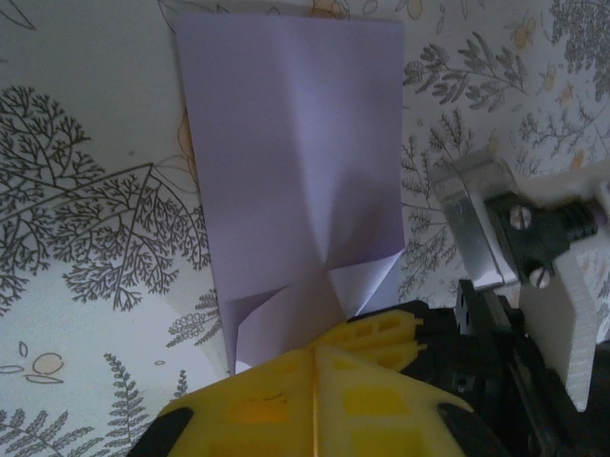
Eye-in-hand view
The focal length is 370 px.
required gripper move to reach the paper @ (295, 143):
0.7 cm left, 4.0 cm up and 7.1 cm forward
